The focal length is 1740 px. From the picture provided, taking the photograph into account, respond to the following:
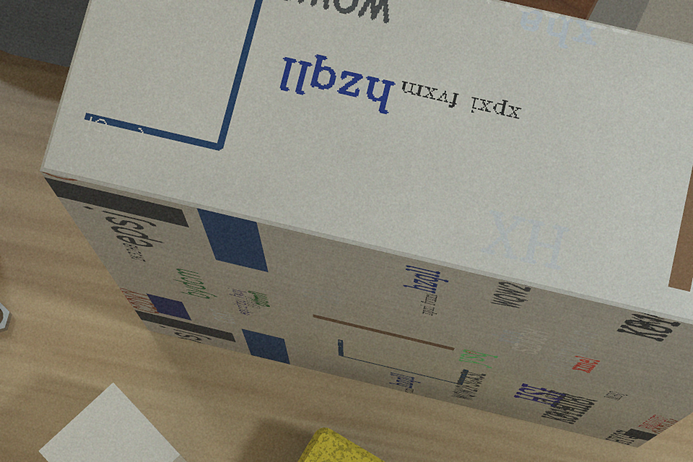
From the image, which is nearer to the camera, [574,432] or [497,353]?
[497,353]

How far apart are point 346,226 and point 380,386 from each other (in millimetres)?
209

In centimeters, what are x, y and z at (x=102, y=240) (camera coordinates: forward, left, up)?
(44.0, 6.2, -0.2)

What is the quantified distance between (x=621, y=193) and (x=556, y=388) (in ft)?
0.42

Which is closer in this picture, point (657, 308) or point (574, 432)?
point (657, 308)

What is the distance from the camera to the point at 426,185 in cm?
37.5

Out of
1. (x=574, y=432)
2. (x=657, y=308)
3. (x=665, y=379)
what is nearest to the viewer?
(x=657, y=308)

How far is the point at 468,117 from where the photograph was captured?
0.38m

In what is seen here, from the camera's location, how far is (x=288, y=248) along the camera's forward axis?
0.39m

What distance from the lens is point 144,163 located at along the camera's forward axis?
0.38m

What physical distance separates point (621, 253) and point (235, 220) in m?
0.08

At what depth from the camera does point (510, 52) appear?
1.254ft

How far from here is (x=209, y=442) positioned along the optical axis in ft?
1.87

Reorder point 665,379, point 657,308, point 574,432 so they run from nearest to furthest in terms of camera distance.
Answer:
1. point 657,308
2. point 665,379
3. point 574,432

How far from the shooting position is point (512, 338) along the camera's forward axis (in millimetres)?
434

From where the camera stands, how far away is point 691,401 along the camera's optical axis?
1.513ft

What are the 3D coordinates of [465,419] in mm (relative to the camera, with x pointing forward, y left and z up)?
(573, -39, -62)

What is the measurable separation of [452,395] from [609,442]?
0.06 m

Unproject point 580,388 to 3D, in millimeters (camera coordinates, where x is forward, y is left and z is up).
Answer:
(484, -65, -44)

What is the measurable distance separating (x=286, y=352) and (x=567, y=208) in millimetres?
194

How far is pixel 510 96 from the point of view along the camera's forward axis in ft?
1.25
